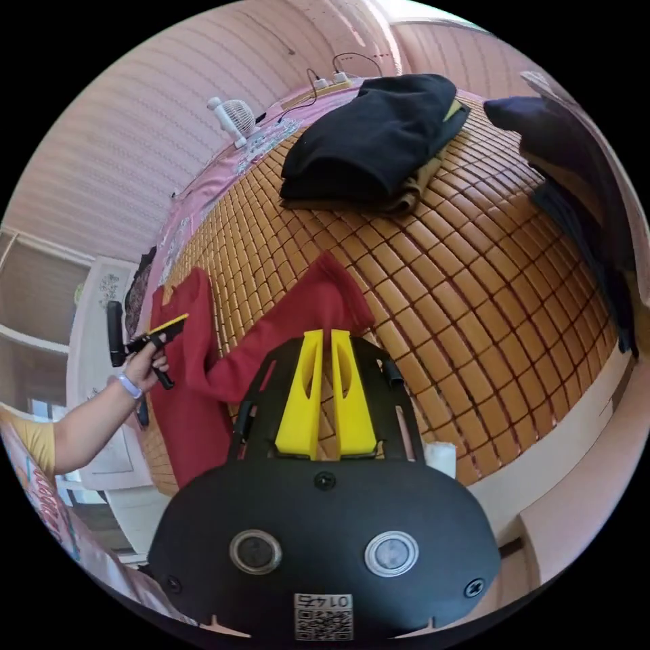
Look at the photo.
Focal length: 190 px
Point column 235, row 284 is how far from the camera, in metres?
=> ~0.31 metres
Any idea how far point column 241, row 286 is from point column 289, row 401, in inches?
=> ~11 inches
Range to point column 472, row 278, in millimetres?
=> ~145 millimetres
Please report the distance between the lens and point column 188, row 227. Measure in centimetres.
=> ~58 centimetres
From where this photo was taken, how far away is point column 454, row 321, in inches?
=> ~6 inches
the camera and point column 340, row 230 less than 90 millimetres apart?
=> No
